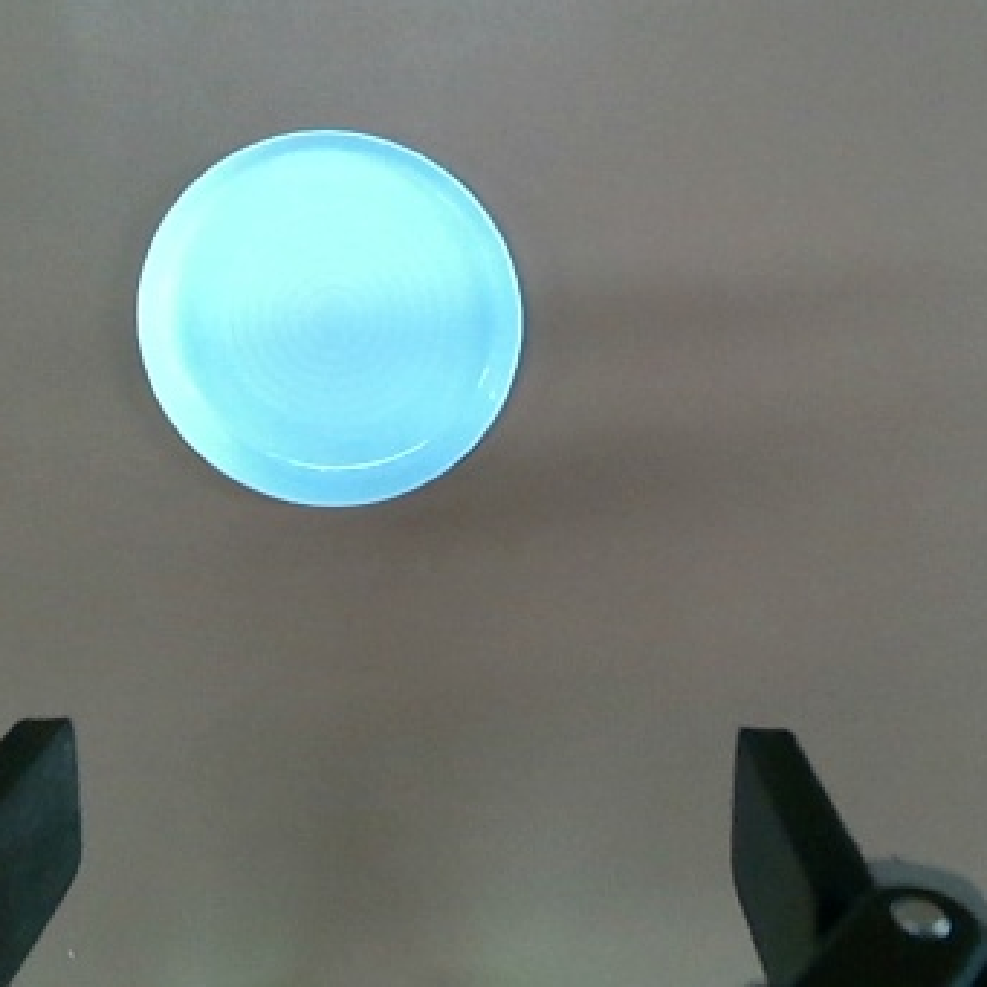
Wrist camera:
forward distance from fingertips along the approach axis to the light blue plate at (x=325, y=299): 39.3 centimeters
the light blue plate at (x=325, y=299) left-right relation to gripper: left
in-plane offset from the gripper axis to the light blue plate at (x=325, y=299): 6.6 centimeters to the left, 3.7 centimeters up
